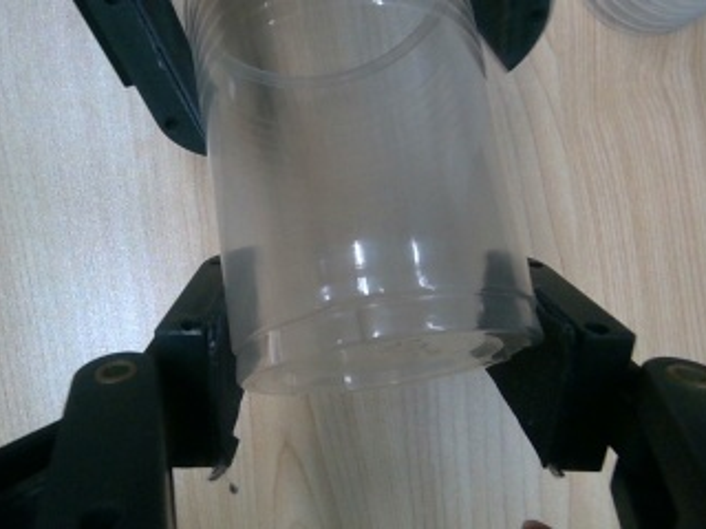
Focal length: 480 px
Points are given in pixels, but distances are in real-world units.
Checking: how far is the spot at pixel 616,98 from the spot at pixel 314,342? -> As the crow flies, the spot at pixel 616,98 to the spot at pixel 314,342 is 19.4cm.
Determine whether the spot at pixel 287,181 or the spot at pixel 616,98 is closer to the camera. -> Comparing the spot at pixel 287,181 with the spot at pixel 616,98, the nearer to the camera is the spot at pixel 287,181.
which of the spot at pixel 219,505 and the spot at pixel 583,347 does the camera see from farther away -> Comparing the spot at pixel 219,505 with the spot at pixel 583,347, the object at greater depth is the spot at pixel 219,505.
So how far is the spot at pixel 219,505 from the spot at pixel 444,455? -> The straight-line distance between the spot at pixel 219,505 and the spot at pixel 444,455 is 8.8cm.
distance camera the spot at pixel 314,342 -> Relative to the camera, the spot at pixel 314,342 sits at a depth of 6.9cm.
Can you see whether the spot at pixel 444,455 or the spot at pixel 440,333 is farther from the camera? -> Of the spot at pixel 444,455 and the spot at pixel 440,333, the one sitting further away is the spot at pixel 444,455.
